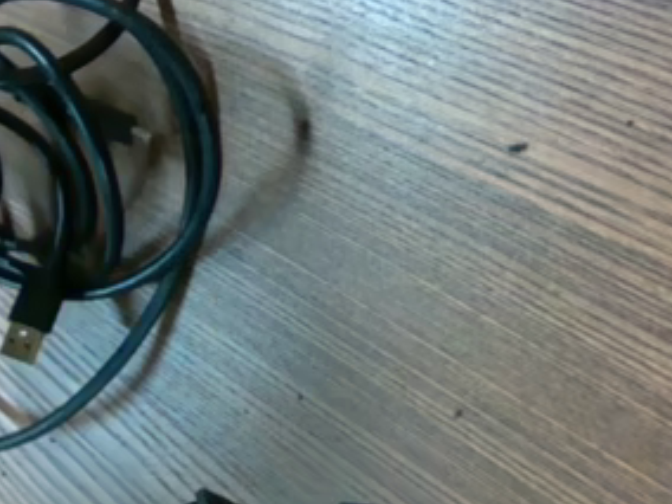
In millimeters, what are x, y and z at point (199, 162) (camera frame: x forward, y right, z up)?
(235, -42, 28)

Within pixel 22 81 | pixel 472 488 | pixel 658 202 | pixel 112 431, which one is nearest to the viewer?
pixel 658 202

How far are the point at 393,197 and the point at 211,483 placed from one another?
117mm

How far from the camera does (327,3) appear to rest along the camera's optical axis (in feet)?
0.706

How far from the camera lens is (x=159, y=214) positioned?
25.4cm

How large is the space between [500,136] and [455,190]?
0.059 ft

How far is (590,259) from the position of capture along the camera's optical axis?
0.187 meters

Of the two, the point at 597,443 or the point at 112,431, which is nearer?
the point at 597,443

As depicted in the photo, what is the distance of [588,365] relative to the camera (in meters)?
0.190

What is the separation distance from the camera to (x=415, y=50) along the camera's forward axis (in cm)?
20.4

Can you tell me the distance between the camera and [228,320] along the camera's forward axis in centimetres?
24.4

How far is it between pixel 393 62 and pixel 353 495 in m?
0.125

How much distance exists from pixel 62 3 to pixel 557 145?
161 millimetres

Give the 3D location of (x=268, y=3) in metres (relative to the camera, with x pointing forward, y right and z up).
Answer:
(0.225, -0.020, 0.073)

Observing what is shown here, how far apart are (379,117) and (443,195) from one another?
0.028 metres

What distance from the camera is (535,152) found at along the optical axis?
19.1cm

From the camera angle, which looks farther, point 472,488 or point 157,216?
point 157,216

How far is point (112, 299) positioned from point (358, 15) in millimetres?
132

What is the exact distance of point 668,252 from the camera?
0.586ft

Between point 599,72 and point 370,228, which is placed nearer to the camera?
point 599,72

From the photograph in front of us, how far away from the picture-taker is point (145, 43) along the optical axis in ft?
0.774

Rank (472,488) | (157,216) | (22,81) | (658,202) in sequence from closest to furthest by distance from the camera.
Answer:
(658,202) → (472,488) → (22,81) → (157,216)

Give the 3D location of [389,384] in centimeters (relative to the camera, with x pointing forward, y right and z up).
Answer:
(21.7, 1.5, -3.7)
